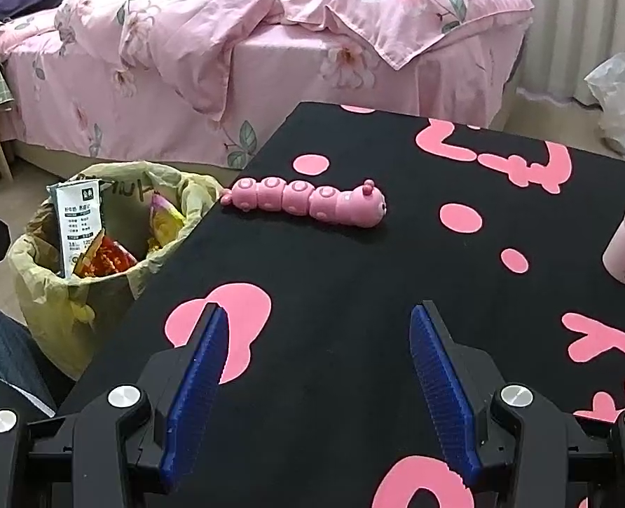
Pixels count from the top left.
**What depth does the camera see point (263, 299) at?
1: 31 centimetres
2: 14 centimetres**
1: 31 centimetres

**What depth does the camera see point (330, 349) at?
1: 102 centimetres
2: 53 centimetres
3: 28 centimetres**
3: 28 centimetres

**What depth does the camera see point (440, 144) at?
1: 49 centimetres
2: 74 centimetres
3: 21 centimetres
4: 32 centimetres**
1: 49 centimetres

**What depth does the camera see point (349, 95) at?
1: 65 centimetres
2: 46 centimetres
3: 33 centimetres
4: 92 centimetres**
1: 65 centimetres

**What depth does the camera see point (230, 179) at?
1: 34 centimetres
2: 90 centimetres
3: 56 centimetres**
2: 90 centimetres

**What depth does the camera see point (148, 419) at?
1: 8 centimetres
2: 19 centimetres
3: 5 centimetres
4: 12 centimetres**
1: 8 centimetres

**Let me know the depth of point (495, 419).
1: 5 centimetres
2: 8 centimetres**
2: 8 centimetres

